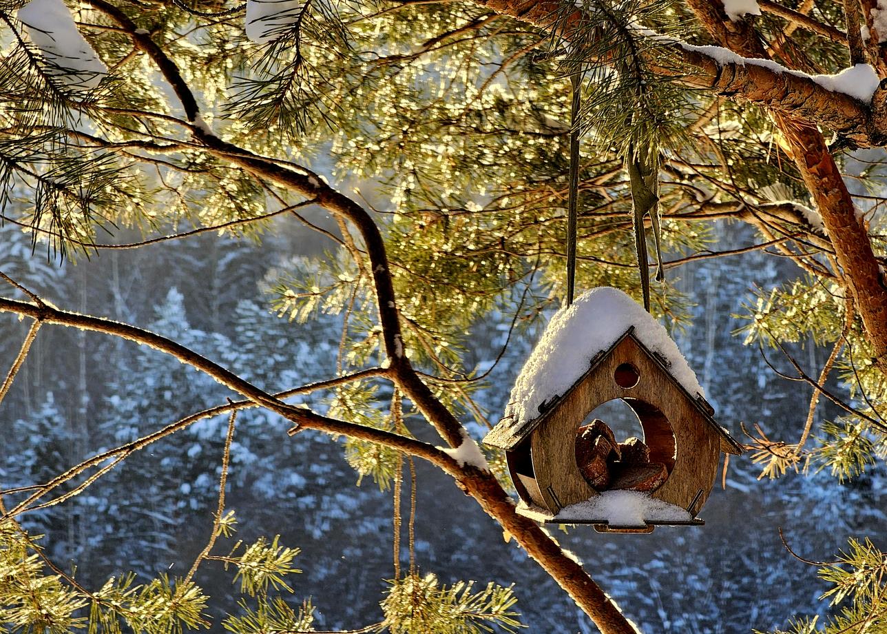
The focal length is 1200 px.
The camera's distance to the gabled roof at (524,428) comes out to 1133mm.
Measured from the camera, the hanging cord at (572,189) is 1132mm away.
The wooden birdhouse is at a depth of 1224mm.
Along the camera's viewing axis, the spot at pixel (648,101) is 952mm out.
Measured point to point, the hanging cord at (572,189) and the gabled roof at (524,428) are 230mm apart.
